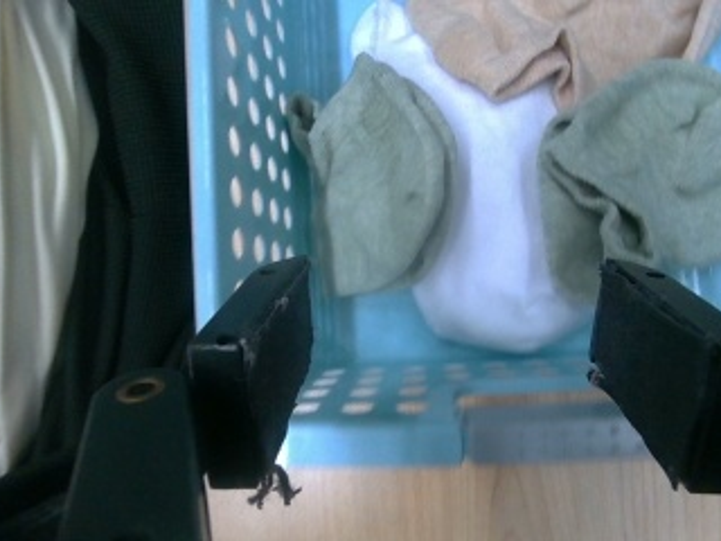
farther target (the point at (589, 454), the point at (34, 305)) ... The point at (34, 305).
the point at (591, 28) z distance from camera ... 18.4 centimetres.
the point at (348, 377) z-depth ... 17.9 centimetres.
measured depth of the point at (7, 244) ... 21.5 centimetres.
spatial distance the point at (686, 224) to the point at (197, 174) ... 16.4 centimetres.
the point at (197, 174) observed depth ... 13.3 centimetres.
